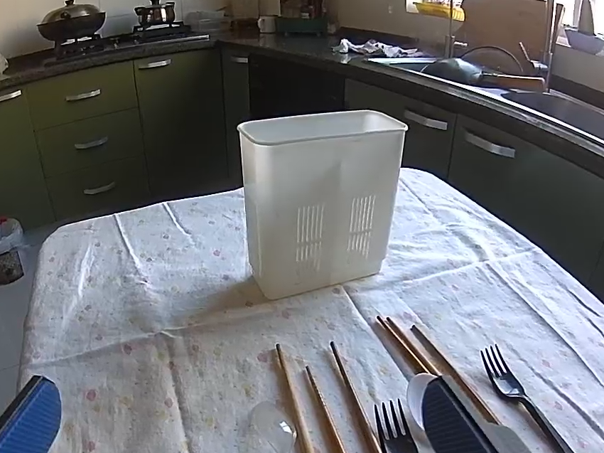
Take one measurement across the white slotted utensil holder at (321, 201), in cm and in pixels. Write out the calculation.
True span ≈ 16.9 cm
Edges: (320, 113), (334, 285)
Span in the image = sqrt((334 - 320)^2 + (285 - 113)^2) = 173 px
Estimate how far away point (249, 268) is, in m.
0.465
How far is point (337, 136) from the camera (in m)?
0.339
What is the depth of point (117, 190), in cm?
198.7
